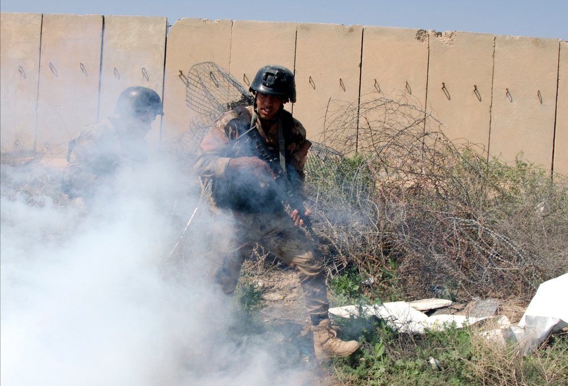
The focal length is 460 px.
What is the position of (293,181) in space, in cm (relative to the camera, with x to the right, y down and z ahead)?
(7, -8, 340)

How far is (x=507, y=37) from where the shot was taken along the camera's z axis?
7719mm

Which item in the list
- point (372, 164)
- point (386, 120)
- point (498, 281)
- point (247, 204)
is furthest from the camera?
point (386, 120)

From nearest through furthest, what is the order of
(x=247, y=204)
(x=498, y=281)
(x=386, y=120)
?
(x=247, y=204)
(x=498, y=281)
(x=386, y=120)

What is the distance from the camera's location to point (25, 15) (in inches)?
306

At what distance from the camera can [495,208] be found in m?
4.45

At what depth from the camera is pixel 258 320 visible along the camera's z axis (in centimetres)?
379

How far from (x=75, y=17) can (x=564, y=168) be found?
877cm

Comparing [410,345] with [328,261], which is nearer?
[410,345]

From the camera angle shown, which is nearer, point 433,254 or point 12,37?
point 433,254

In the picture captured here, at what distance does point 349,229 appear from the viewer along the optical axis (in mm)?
4699

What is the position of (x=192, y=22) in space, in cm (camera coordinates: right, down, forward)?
(-157, -291, 783)

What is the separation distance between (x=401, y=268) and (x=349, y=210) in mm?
803

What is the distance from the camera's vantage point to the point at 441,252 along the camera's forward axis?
4.40m

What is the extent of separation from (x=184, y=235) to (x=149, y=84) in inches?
168

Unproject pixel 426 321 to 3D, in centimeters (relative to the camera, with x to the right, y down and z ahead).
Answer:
(112, 101, 358)

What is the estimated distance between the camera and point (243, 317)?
3.75 m

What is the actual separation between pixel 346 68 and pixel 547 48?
135 inches

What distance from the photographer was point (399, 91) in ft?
25.4

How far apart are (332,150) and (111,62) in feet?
15.3

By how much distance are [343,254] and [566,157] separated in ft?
17.9

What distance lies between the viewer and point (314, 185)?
17.1 feet

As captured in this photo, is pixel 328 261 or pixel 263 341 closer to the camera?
pixel 263 341
